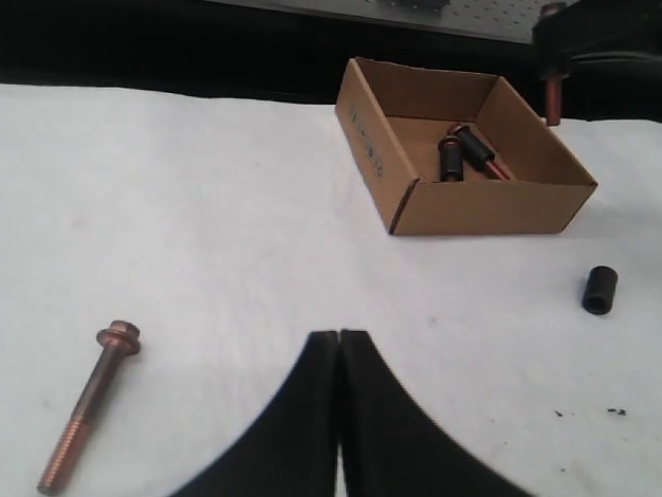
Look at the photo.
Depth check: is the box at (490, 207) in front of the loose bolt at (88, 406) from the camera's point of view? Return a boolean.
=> false
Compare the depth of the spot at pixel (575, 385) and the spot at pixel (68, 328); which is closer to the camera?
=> spot at pixel (68, 328)
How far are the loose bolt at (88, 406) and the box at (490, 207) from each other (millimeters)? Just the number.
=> 274
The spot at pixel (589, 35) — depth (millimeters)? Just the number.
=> 304
